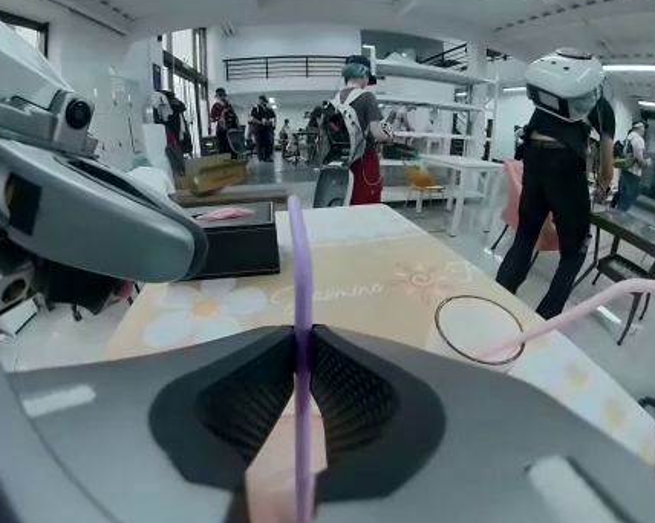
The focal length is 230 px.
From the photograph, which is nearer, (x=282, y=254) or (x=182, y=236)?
(x=182, y=236)

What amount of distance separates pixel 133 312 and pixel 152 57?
4.746 meters

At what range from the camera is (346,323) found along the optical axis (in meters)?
0.315

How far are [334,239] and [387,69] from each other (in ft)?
9.979

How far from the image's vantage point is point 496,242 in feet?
6.555

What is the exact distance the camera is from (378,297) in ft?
1.177

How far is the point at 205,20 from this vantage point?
176.3 cm

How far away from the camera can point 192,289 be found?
361mm

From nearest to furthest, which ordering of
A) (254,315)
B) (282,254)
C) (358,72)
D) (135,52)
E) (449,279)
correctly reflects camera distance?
(254,315) → (449,279) → (282,254) → (358,72) → (135,52)

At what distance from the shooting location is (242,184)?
3398 millimetres

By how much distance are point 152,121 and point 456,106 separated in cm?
443.4

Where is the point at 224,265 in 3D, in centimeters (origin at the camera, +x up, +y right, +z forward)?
(-1.1, -17.8, 38.0)

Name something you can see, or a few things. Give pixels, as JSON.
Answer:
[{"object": "pink straw", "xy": [597, 303]}]

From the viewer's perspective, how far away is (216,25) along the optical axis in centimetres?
185.4

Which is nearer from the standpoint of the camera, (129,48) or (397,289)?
(397,289)

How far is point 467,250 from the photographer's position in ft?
6.740

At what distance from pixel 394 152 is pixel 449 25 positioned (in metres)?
2.449

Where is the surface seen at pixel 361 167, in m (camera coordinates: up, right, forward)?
(0.618, 0.238, 1.440)
